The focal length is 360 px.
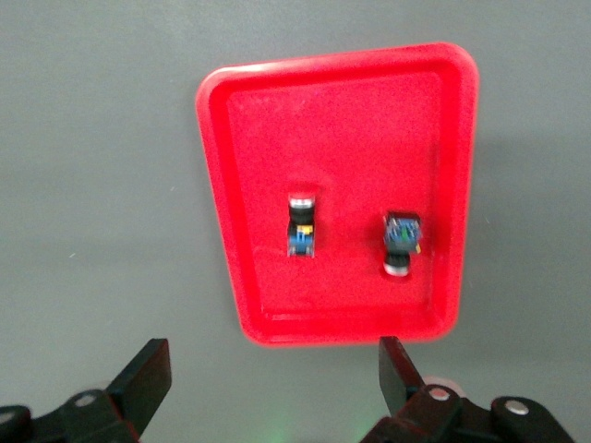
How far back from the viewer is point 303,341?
0.46 meters

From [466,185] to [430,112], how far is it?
84 mm

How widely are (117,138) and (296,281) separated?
267mm

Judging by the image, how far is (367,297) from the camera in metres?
0.46

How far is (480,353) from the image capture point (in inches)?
19.18

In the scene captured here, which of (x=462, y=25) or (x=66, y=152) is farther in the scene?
(x=66, y=152)

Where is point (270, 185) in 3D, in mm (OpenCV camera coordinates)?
(-32, -46, 406)

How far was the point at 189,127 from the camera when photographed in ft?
1.26

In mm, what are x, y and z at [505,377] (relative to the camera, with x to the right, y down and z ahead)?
(293, 216, 502)

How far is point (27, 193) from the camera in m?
0.42

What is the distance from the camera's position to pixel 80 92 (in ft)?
1.23

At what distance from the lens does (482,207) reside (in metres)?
0.41

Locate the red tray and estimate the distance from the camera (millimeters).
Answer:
(217,185), 386 millimeters

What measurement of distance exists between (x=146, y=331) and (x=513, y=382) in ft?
1.73

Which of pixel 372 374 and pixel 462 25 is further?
pixel 372 374

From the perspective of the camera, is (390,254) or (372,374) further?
(372,374)

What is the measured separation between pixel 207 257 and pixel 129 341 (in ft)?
0.62

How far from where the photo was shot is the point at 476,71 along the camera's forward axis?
12.76 inches
